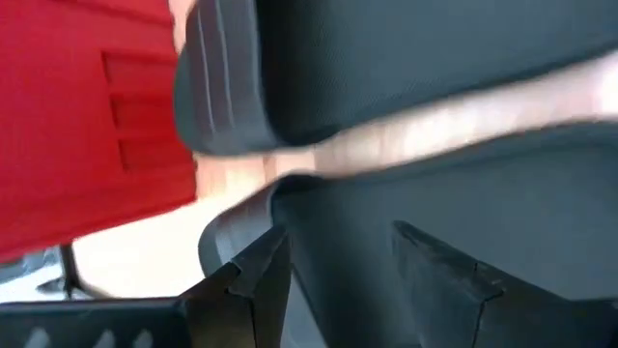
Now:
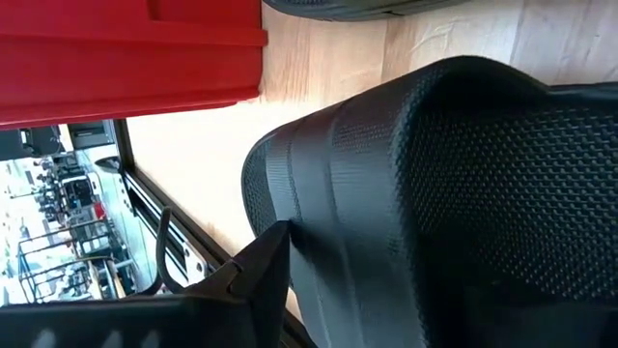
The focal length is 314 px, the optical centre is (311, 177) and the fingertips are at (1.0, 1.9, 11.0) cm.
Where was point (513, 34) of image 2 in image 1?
[313, 158]
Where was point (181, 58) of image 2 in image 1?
[141, 189]
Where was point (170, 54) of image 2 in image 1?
[135, 188]
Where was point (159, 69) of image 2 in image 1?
[128, 198]
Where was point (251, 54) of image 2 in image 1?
[187, 176]
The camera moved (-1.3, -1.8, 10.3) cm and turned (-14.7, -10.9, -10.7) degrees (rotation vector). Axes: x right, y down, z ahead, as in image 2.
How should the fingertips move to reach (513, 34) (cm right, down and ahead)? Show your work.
Match in image 1: (313, 158)
Lens distortion: small
With the camera's turn undone = (313, 158) rotated by (14.7, 10.9, 10.7) degrees = (387, 80)
Disparity in x = 387 - 513 = -126 px
Pixels from centre = 387 - 311 = 76 px
Depth = (focal length * move right - pixels from centre * move ahead) / disparity = (314 * (-1.3) - 76 * 10.3) / (-126) = (-408.2 - 782.8) / (-126) = -1191 / (-126) = 9.5 cm
Right of the camera: about 6.2 cm
Down from the camera: about -4.4 cm
Offset = (right, down, depth) - fingertips = (6.2, -4.4, 9.5) - (1.0, 1.9, 11.0) = (5.2, -6.3, -1.5) cm
Between the fingers? no
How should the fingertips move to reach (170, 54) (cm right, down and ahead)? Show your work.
Match in image 1: (135, 188)
Lens distortion: small
With the camera's turn undone = (135, 188) rotated by (14.7, 10.9, 10.7) degrees = (210, 83)
Disparity in x = 210 - 170 = 40 px
Pixels from centre = 210 - 311 = -101 px
Depth = (focal length * move right - pixels from centre * move ahead) / disparity = (314 * (-1.3) - (-101) * 10.3) / 40 = (-408.2 - (-1040.3)) / 40 = 632.1 / 40 = 15.8 cm
Right of the camera = (x - centre x) * depth / focal length = (170 - 311) * 15.8 / 314 = -7.1 cm
Down from the camera = (y - centre y) * depth / focal length = (54 - 177) * 15.8 / 314 = -6.2 cm
Offset = (right, down, depth) - fingertips = (-7.1, -6.2, 15.8) - (1.0, 1.9, 11.0) = (-8.1, -8.1, 4.8) cm
Between the fingers? no
